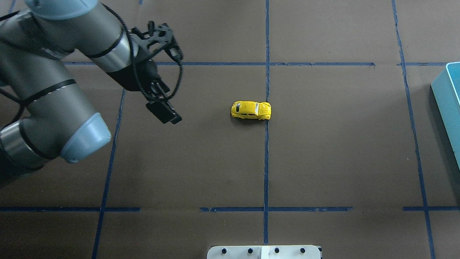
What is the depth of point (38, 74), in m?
0.441
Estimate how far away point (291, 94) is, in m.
0.863
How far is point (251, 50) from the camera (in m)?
0.915
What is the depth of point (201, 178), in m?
0.783
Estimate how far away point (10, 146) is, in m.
0.430
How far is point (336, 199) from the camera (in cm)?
76.3
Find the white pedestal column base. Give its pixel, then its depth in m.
(238, 251), 0.708 m
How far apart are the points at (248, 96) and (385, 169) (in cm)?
41.0
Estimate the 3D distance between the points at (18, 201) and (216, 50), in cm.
62.4
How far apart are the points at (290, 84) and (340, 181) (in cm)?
29.6
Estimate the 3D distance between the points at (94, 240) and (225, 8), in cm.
72.0
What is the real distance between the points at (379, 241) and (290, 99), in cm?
41.7
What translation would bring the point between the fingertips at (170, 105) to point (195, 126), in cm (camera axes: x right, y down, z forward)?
1.6, 6.0, 14.5
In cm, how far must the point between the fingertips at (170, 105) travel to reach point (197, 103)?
17.2
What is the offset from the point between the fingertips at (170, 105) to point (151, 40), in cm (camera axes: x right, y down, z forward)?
1.3, -11.6, -14.0
